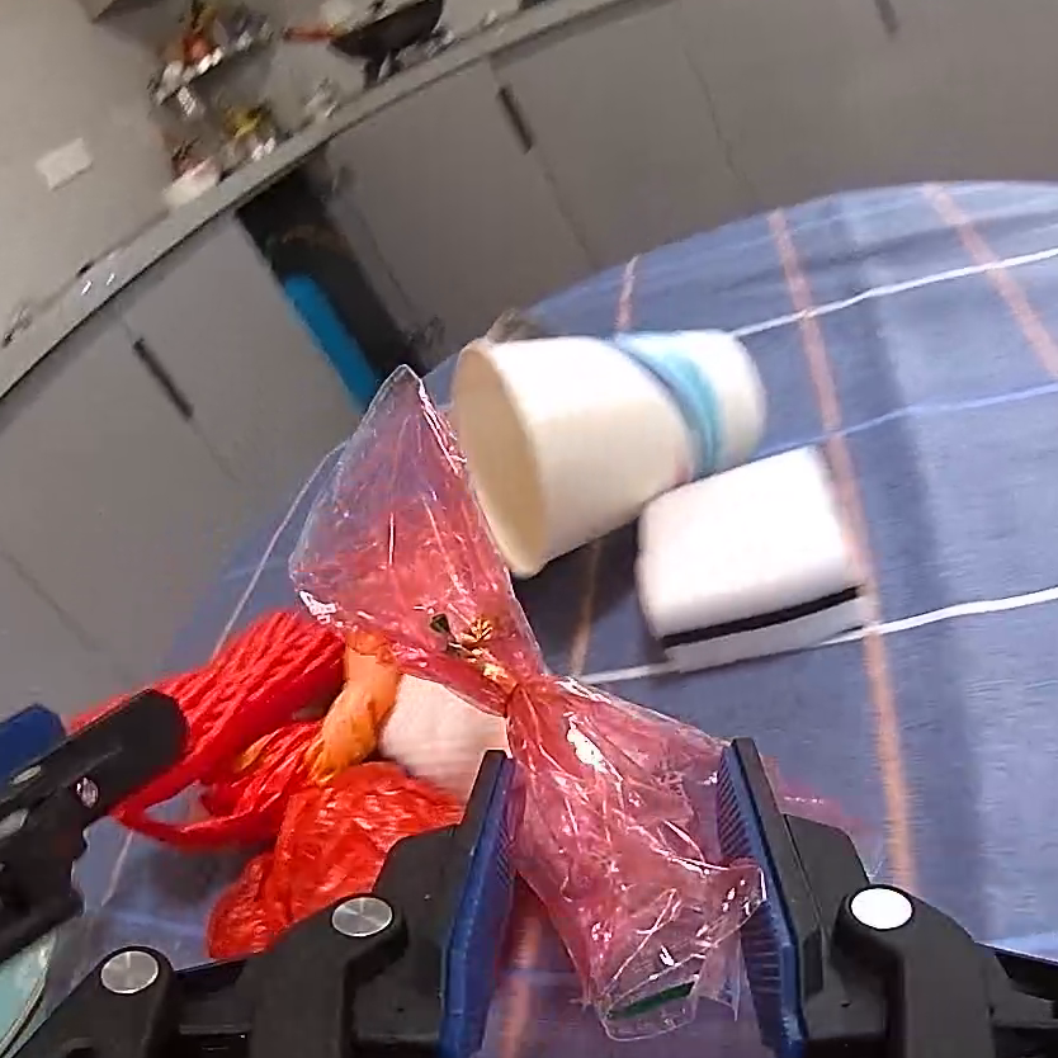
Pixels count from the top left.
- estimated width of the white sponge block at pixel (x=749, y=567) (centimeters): 5.9
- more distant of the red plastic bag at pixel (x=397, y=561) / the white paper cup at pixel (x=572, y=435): white paper cup
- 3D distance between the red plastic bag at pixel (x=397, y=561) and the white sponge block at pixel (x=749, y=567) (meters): 0.102
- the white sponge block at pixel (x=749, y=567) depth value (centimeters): 20.6
